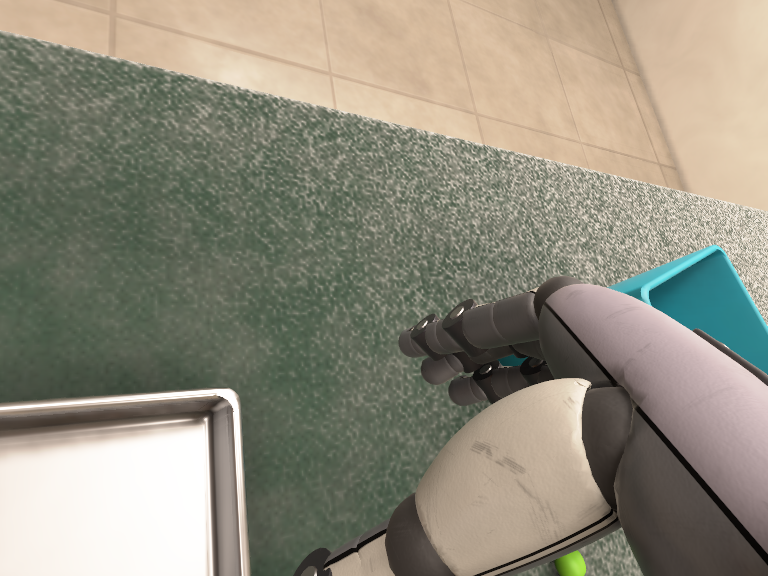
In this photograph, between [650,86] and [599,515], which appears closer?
[599,515]

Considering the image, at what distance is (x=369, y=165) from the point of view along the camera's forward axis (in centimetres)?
40.7

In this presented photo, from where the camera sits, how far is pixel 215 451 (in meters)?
0.266

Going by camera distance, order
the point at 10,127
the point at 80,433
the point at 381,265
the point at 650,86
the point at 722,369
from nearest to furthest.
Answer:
the point at 722,369
the point at 80,433
the point at 10,127
the point at 381,265
the point at 650,86

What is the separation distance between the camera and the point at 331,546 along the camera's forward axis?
0.288m

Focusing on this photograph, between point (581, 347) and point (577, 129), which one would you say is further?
point (577, 129)

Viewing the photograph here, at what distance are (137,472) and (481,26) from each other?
2250mm

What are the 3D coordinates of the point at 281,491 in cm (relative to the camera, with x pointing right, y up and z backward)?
(-6.0, -11.9, -28.5)

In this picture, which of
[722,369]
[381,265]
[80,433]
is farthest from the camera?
[381,265]

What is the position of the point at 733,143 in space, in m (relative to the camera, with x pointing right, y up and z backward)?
(1.647, 0.681, -2.296)

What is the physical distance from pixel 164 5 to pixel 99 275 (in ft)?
4.451

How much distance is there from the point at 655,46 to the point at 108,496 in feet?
10.530

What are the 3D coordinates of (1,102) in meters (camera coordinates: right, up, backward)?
(-0.222, 0.108, -0.283)

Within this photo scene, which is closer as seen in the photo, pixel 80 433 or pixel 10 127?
pixel 80 433

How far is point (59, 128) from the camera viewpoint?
29.4cm

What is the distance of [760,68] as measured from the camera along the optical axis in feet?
7.251

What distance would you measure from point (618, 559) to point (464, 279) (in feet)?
0.843

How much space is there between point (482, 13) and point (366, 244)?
212.9cm

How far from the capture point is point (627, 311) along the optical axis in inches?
3.59

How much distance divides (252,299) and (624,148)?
2448 millimetres

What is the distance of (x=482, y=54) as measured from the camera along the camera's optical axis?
199.9 cm

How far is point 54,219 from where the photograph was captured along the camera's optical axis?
0.904 ft

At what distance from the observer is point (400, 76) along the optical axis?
1.697 m
